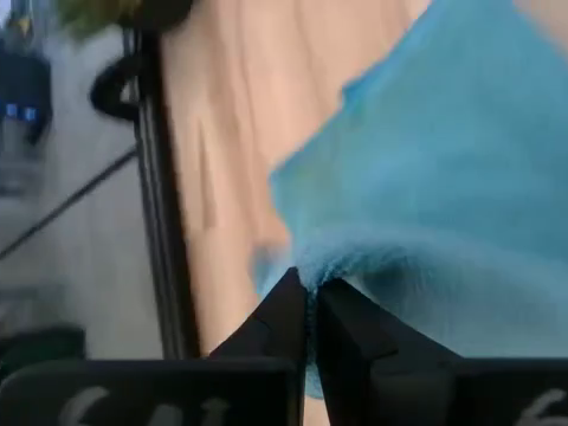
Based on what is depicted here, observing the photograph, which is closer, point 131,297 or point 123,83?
point 123,83

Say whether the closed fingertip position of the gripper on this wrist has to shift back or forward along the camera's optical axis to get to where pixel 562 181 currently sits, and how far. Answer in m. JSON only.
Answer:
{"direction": "forward", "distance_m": 0.071}

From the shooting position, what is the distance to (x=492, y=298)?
190mm

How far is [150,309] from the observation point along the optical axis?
6.354ft

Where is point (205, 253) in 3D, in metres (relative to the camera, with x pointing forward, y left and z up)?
(0.342, 0.071, -0.037)

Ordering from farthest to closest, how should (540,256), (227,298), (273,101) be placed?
(227,298), (273,101), (540,256)

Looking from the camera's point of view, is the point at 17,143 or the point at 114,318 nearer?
the point at 114,318

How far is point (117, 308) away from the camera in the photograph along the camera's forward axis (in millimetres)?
2143

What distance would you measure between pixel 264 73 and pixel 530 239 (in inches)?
8.54

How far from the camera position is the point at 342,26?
260 mm

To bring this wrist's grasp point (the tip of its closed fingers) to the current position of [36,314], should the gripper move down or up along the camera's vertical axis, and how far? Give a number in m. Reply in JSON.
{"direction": "down", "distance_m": 0.726}

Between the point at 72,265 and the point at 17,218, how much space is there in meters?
1.199

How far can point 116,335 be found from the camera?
2.143m

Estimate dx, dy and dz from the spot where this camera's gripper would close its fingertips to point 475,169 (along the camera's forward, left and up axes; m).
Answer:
(0.094, -0.094, 0.043)

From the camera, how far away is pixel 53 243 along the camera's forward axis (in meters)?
2.765

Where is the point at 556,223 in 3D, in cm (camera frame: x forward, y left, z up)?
(18.1, -12.6, -0.5)

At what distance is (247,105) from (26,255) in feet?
11.673

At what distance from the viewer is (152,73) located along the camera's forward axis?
1.286 ft

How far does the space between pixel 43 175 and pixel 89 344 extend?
144.5 cm

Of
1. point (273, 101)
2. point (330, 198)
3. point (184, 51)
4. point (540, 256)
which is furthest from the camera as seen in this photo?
point (184, 51)

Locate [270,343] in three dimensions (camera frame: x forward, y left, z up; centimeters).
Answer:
(6.2, 0.2, -2.1)

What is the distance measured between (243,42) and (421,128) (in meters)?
0.179

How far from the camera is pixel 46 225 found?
288.7 cm

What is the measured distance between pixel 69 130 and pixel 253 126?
9.272ft

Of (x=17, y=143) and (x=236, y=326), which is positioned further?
(x=17, y=143)

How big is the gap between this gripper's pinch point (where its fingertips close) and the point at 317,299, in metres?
0.023

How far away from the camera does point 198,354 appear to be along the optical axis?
0.339m
